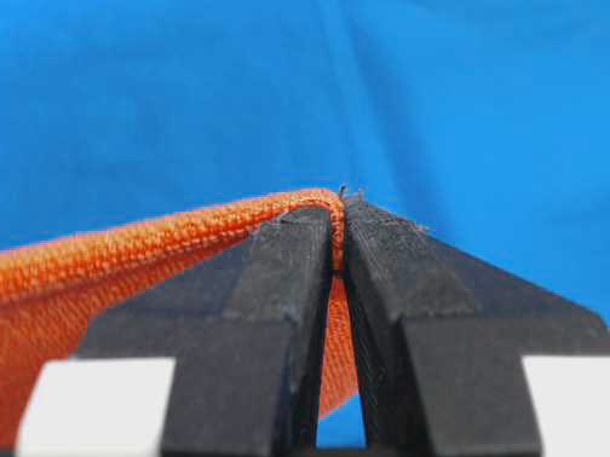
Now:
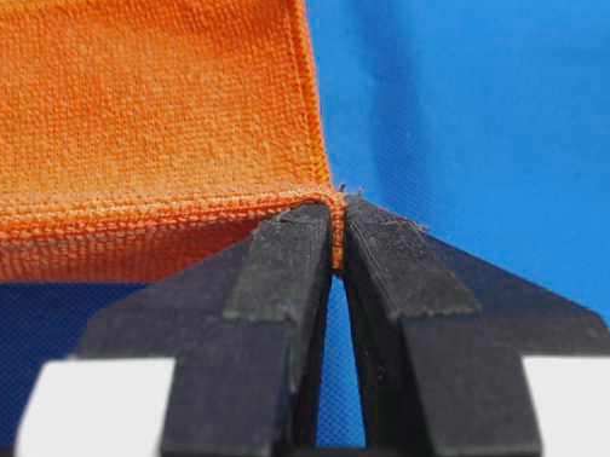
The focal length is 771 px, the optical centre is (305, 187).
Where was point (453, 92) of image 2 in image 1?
[485, 250]
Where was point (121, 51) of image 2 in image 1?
hidden
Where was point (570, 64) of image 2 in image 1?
[568, 213]
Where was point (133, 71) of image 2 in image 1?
hidden
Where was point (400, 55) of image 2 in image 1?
[442, 230]
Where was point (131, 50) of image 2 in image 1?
hidden
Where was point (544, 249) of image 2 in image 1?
hidden
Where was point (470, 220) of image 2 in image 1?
hidden
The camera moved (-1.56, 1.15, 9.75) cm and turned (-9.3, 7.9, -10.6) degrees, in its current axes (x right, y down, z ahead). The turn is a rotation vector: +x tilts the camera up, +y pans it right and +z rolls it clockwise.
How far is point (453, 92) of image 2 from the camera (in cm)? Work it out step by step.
In image 1: (485, 250)
Lens distortion: small
With the camera's turn undone = (485, 250) rotated by (9.3, -7.9, 10.6) degrees = (373, 147)
Shift in x = 373 − 453 = -80 px
Pixels from centre = 373 − 305 = 68 px
Depth = (focal length × move right − pixels from centre × move ahead) / shift = (771 × (-1.56) − 68 × 9.75) / (-80) = (-1202.76 − 663) / (-80) = -1865.76 / (-80) = 23.3 cm
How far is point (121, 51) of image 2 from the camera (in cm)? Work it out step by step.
In image 1: hidden, so can't triangulate
Estimated depth ≈ 20.5 cm
